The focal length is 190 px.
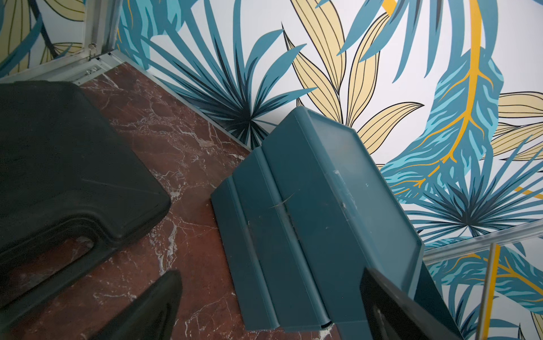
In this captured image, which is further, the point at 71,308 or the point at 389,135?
the point at 389,135

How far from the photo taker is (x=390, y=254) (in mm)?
191

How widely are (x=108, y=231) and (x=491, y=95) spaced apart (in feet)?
2.223

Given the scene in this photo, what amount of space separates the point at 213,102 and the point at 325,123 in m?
0.302

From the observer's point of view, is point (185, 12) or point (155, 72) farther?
point (155, 72)

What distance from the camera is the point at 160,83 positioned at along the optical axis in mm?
413

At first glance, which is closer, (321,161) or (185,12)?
(321,161)

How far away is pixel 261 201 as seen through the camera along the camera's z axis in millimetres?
251

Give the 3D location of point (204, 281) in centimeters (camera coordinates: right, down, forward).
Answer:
(-9.6, 15.1, 27.4)

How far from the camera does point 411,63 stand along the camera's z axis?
1.209ft

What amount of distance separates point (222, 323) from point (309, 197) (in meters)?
0.212

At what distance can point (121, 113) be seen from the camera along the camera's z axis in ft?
1.032

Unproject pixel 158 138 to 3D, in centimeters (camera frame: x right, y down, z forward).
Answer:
(-20.0, -5.1, 33.7)

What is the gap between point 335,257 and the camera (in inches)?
7.19

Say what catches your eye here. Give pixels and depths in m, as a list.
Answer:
- black case (58, 162): 0.181 m

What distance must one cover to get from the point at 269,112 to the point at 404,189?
468mm

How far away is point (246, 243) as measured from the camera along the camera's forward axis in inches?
10.60

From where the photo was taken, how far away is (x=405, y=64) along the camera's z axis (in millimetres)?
370
